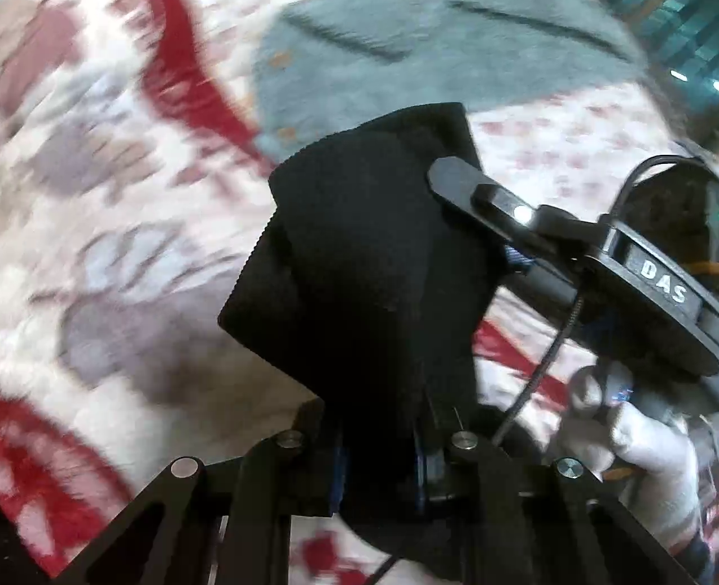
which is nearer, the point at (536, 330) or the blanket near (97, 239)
The blanket near (97, 239).
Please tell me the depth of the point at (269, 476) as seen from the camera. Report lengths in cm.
6.4 centimeters.
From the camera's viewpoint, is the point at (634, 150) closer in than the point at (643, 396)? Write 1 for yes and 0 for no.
0
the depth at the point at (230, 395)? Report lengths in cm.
18.0 centimeters.
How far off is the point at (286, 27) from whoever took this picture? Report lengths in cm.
37.6 centimeters.
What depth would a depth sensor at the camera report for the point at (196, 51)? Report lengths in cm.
35.7 centimeters.
